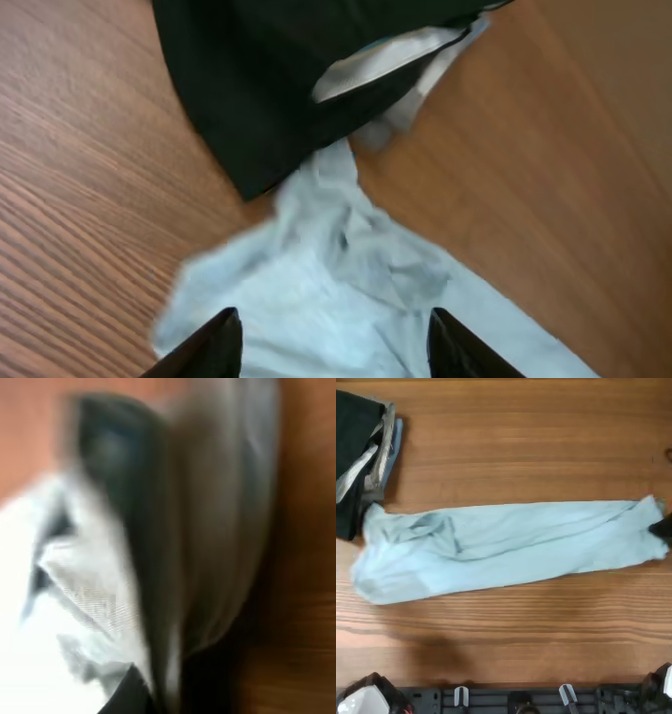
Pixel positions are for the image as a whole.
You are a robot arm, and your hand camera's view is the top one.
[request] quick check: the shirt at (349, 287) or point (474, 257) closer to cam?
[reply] shirt at (349, 287)
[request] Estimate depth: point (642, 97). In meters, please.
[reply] 0.565
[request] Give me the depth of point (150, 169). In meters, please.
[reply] 0.254
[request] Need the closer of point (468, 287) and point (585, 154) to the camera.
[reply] point (468, 287)
